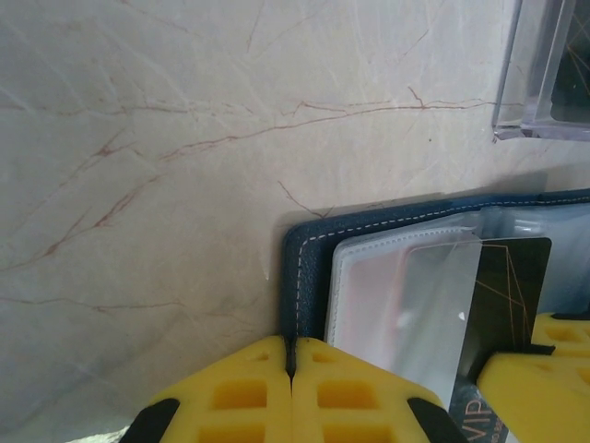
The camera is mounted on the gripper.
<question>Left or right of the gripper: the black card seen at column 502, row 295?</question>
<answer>Right.</answer>
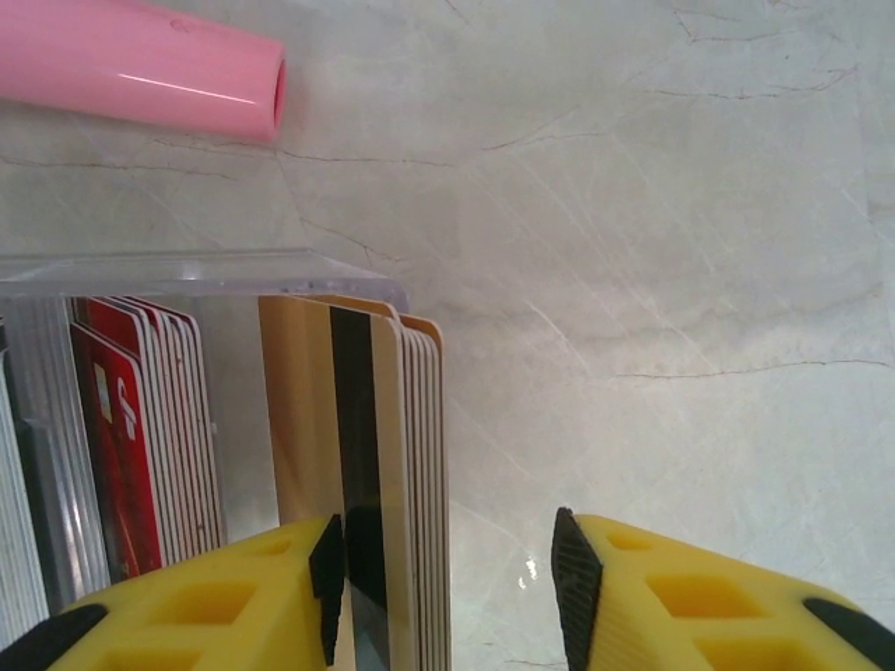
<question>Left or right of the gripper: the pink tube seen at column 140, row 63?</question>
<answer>Left.</answer>
